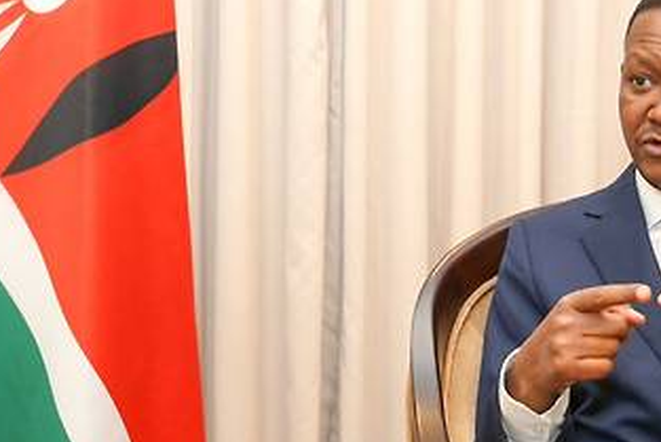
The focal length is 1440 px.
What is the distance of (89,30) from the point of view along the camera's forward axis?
85.0 inches

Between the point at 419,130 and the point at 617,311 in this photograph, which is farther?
the point at 419,130

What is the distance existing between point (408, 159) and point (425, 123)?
0.08 m

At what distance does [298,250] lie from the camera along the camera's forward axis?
8.92 ft

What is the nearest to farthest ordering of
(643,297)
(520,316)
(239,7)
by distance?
1. (643,297)
2. (520,316)
3. (239,7)

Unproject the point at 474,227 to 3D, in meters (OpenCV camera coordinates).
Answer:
(0.27, 0.01, 2.73)

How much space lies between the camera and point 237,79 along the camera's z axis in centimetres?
267

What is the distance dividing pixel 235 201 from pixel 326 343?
1.12 feet

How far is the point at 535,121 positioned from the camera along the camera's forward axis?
271 centimetres

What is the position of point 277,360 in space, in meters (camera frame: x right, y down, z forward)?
(-0.10, 0.27, 2.78)

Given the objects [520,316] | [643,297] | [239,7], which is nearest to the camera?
[643,297]

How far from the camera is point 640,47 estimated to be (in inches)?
78.5

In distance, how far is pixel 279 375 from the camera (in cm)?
278

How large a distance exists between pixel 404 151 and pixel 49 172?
2.58 feet

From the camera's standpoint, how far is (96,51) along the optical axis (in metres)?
2.16

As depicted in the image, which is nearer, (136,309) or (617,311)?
(617,311)

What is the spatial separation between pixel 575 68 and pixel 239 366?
0.85 m

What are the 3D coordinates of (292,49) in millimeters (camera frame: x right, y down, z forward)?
(-69, -317, 2698)

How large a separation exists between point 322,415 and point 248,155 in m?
0.53

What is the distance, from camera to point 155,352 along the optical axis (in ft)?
7.30

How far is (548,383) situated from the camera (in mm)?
1718

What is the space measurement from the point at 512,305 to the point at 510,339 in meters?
0.05
